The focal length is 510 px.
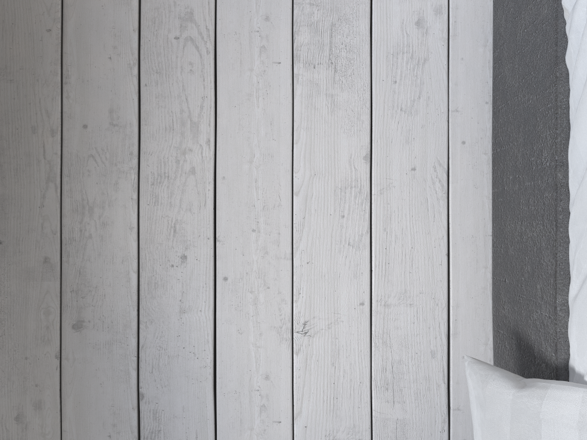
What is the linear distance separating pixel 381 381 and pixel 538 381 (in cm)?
42

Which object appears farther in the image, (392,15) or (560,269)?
(392,15)

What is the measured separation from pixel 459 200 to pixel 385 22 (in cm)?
43

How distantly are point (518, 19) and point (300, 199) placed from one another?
56 cm

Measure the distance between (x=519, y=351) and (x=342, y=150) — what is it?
21.4 inches

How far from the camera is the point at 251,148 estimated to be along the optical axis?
1143 mm

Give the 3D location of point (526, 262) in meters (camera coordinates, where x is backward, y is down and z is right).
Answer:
(-0.94, 0.08, 0.43)

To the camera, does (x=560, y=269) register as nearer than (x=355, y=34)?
Yes

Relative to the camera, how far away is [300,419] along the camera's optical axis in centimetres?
114

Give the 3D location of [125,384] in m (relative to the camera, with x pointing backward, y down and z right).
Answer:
(-1.14, 0.37, -0.38)

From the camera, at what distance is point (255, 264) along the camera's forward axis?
3.75 feet

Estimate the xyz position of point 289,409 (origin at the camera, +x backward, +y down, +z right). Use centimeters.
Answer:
(-114, 42, -1)

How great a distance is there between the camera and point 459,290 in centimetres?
114

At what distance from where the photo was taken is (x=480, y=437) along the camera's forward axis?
2.76ft

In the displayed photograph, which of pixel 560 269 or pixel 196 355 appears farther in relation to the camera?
pixel 196 355

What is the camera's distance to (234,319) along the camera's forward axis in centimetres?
114

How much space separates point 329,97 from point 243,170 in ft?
0.83

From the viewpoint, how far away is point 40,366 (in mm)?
1142

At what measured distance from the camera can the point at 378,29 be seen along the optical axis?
3.76 ft

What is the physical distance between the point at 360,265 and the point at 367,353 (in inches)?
7.8

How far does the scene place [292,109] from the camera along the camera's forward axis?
3.84 feet
